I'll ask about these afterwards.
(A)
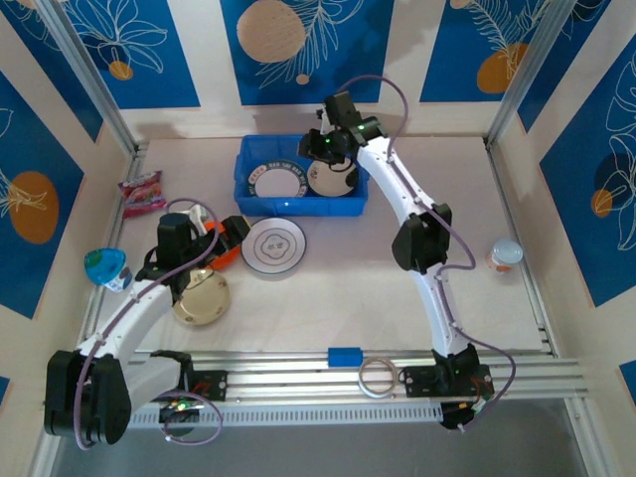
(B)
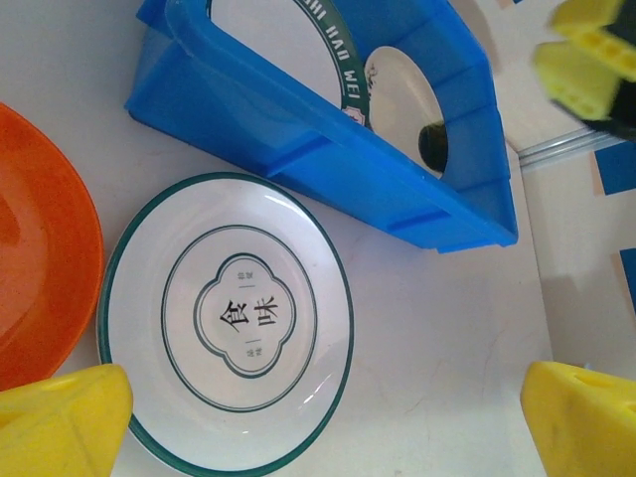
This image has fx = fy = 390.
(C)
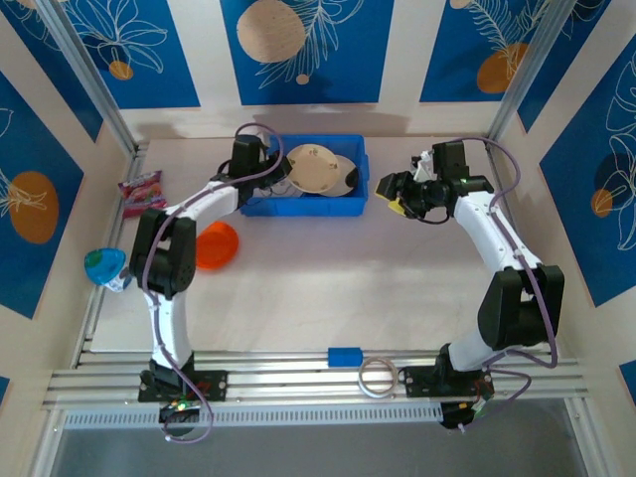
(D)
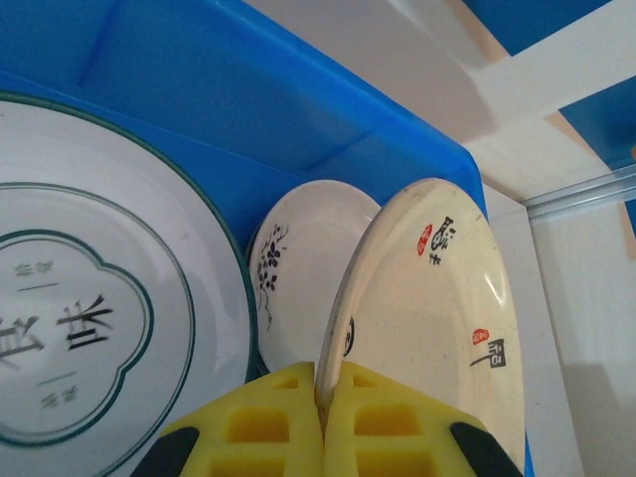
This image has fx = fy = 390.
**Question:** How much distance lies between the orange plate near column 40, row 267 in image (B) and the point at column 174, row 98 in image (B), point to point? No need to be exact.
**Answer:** roughly 104 mm

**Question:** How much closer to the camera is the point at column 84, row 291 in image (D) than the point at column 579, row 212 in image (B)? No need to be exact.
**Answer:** 612 mm

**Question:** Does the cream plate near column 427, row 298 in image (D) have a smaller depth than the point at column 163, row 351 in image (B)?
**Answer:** yep

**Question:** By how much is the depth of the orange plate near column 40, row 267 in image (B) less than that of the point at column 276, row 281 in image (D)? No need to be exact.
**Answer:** 61 mm

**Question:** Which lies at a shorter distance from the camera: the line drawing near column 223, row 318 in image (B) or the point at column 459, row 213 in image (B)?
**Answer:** the line drawing near column 223, row 318 in image (B)

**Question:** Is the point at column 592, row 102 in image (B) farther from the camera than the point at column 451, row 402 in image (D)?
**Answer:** yep

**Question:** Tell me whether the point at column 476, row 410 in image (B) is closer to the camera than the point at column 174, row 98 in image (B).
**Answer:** nope

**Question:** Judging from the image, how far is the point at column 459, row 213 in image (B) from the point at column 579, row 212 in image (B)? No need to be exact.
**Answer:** roughly 612 mm

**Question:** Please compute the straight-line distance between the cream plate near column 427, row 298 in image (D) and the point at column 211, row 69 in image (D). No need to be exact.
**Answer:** roughly 145 mm

